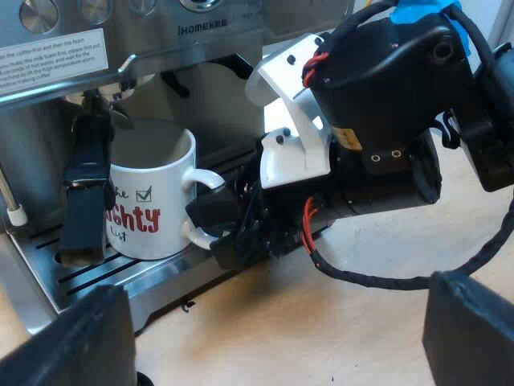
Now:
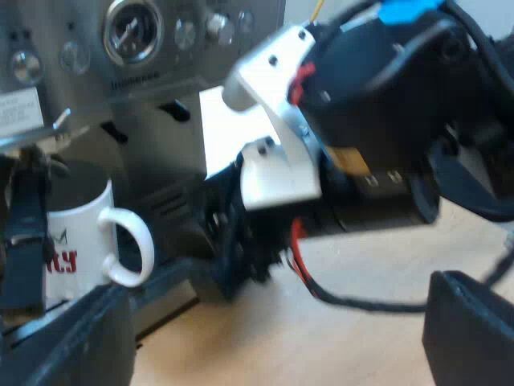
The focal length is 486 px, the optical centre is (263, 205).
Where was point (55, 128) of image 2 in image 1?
[119, 72]
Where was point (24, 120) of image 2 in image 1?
[89, 62]
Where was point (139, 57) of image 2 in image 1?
[208, 1]
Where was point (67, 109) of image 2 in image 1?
[133, 54]
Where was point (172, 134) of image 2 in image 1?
[233, 94]
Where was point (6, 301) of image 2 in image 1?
[65, 243]
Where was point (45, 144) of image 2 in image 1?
[108, 90]
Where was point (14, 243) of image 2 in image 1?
[75, 185]
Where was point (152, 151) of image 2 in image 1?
[212, 110]
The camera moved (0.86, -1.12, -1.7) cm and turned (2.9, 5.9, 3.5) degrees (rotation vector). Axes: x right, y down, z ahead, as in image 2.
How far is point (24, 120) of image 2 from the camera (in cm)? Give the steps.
In image 1: (89, 62)
Lens distortion: small
Corrected for the turn = (89, 62) rotated by (-2.9, -5.9, -3.5) degrees = (25, 95)
Parallax in y = 95 - 120 = -25 px
Pixels from centre = 95 - 205 = -110 px
Depth = (focal length × move down - pixels from centre × move ahead) / parallax = (486 × (-1.12) - (-110) × (-1.7)) / (-25) = (-544.32 - 187) / (-25) = -731.32 / (-25) = 29.3 cm
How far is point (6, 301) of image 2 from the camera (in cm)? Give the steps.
In image 1: (65, 243)
Lens distortion: small
Corrected for the turn = (65, 243) rotated by (-2.9, -5.9, -3.5) degrees = (6, 285)
Parallax in y = 285 - 301 = -16 px
Pixels from centre = 285 - 205 = 80 px
Depth = (focal length × move down - pixels from centre × move ahead) / parallax = (486 × (-1.12) - 80 × (-1.7)) / (-16) = (-544.32 - (-136)) / (-16) = -408.32 / (-16) = 25.5 cm
